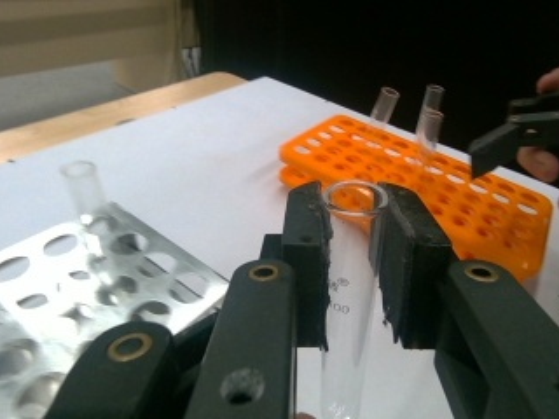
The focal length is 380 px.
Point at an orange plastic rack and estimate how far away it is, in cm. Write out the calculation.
Position in the image: (491, 213)
Endpoints: (291, 139), (543, 243)
Span in pixels = sqrt((543 - 291)^2 + (243 - 139)^2) = 273 px
True span: about 24.1 cm
Depth = focal length * true span / span in pixels = 380 * 24.1 / 273 = 33.5 cm
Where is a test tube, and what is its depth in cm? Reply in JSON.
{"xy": [355, 199], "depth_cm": 9.6}
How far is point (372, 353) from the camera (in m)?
0.26
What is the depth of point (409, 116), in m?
1.16
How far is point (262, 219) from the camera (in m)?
0.35
